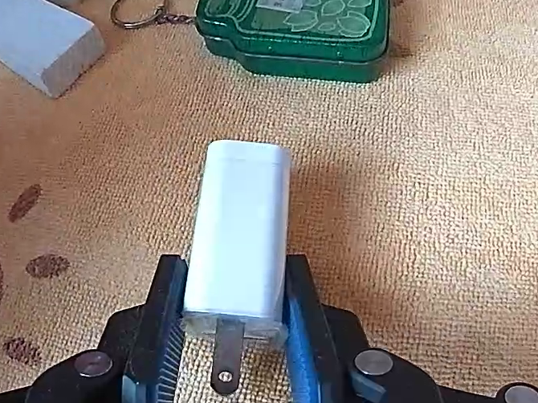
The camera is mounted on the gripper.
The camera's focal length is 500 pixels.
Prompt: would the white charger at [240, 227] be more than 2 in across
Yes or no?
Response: No

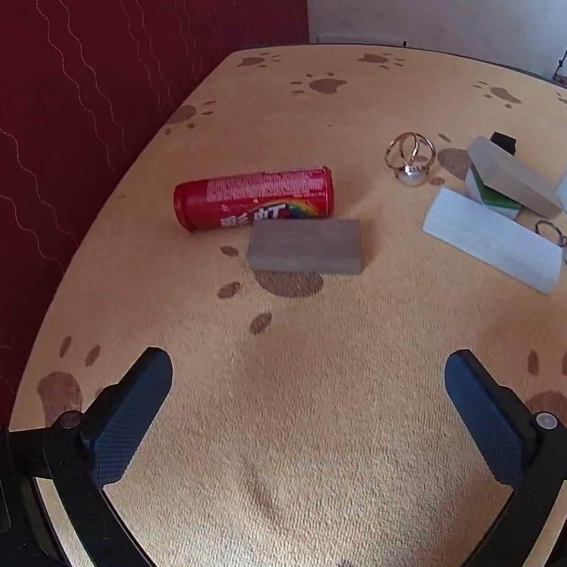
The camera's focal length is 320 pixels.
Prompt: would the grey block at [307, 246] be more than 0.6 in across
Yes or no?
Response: Yes

